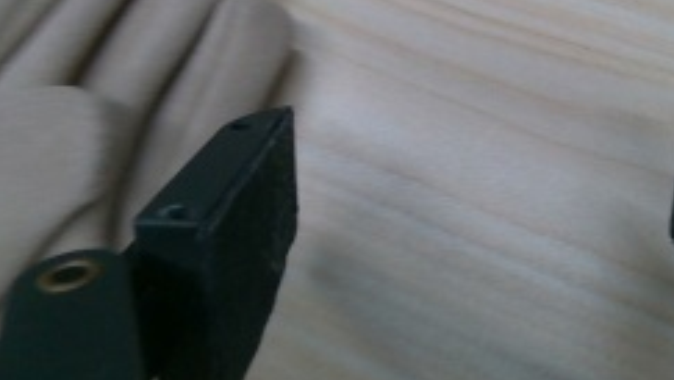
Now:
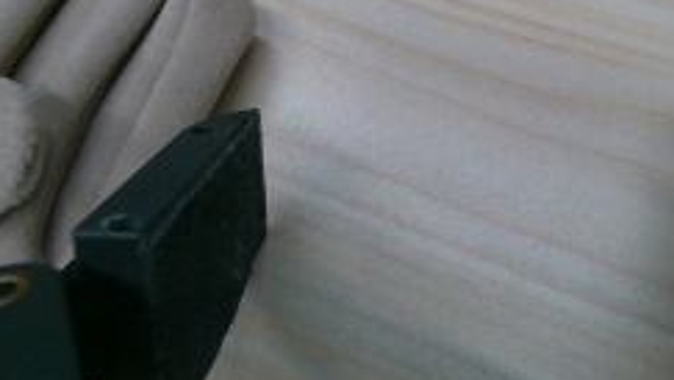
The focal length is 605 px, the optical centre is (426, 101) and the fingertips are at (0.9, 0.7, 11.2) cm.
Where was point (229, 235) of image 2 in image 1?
[269, 228]
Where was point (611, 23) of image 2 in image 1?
[624, 38]
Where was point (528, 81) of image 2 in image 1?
[546, 92]
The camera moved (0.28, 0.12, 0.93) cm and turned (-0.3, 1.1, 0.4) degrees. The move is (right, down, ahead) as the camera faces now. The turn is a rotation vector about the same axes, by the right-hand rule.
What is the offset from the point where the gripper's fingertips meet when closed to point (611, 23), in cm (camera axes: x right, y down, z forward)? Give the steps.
Match in image 1: (624, 38)
Lens distortion: small
With the camera's turn undone = (624, 38) rotated by (0.3, -1.1, -0.4) degrees = (611, 34)
Disparity in y = 34 − 23 = 11 px
Pixels from centre = 34 − 101 = -67 px
Depth = (focal length × move down − pixels from centre × move ahead) / disparity = (605 × 0.12 − (-67) × 0.93) / 11 = (72.6 − (-62.31)) / 11 = 134.91 / 11 = 12.3 cm
Right of the camera = (x − centre x) × depth / focal length = (611 − 426) × 12.3 / 605 = 3.8 cm
Down from the camera = (y − centre y) × depth / focal length = (23 − 101) × 12.3 / 605 = -1.6 cm
From the fingertips = (right, down, depth) − fingertips = (3.8, -1.6, 12.3) − (0.9, 0.7, 11.2) = (2.9, -2.3, 1.1) cm
Would the fingertips close on that exact spot? no
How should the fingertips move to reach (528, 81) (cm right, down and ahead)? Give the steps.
Match in image 1: (546, 92)
Lens distortion: small
With the camera's turn undone = (546, 92) rotated by (0.3, -1.1, -0.4) degrees = (534, 88)
Disparity in y = 88 − 81 = 7 px, too small to triangulate
Estimated depth ≈ 11.9 cm
Right of the camera = (x − centre x) × depth / focal length = (528 − 426) × 11.9 / 605 = 2.0 cm
Down from the camera = (y − centre y) × depth / focal length = (81 − 101) × 11.9 / 605 = -0.4 cm
From the fingertips = (right, down, depth) − fingertips = (2.0, -0.4, 11.9) − (0.9, 0.7, 11.2) = (1.1, -1.1, 0.7) cm
Would the fingertips close on that exact spot? maybe
